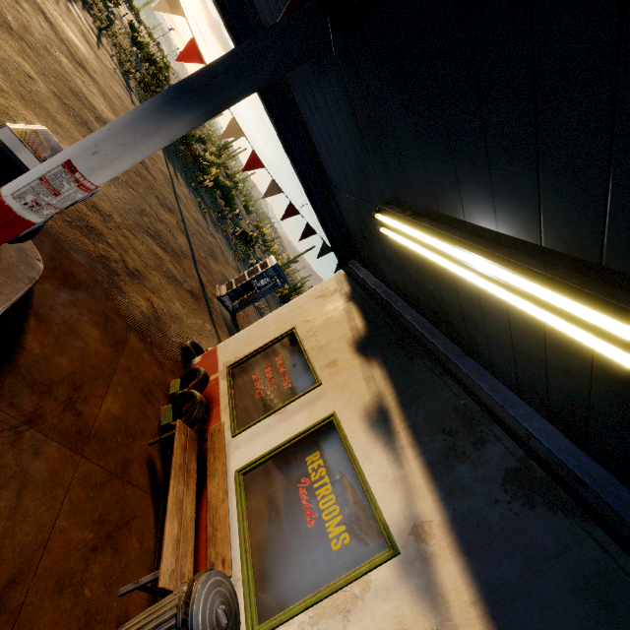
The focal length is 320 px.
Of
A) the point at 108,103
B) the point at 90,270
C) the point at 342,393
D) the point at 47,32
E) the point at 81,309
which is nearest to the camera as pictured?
the point at 342,393

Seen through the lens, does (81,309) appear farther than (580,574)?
Yes

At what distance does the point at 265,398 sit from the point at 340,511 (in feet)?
7.26

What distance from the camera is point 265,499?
383 centimetres

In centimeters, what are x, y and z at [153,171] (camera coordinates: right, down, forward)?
(-698, -618, 1359)

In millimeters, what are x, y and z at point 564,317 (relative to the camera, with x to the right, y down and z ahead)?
(1415, 14, 1786)

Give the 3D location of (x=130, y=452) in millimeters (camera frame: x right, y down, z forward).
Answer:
(-2401, 1786, 4098)

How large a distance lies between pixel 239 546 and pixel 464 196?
160 inches

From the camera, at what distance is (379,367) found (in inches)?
176

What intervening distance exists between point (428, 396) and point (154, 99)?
386 cm

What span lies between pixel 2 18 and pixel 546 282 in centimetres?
1306

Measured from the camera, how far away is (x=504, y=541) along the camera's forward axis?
8.42 ft

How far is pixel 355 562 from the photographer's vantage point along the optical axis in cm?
295

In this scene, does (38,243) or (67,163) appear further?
(38,243)

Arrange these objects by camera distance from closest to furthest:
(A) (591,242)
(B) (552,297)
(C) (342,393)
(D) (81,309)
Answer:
(A) (591,242) → (B) (552,297) → (C) (342,393) → (D) (81,309)

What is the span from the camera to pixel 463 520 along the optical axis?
9.14ft

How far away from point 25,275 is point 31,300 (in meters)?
0.34

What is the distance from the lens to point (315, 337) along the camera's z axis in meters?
5.65

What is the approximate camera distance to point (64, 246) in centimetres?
523

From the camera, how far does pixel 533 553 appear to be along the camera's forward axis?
244 centimetres

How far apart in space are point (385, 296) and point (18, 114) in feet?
25.9

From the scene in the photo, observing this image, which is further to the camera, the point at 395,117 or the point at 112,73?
the point at 112,73

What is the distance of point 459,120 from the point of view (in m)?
1.87
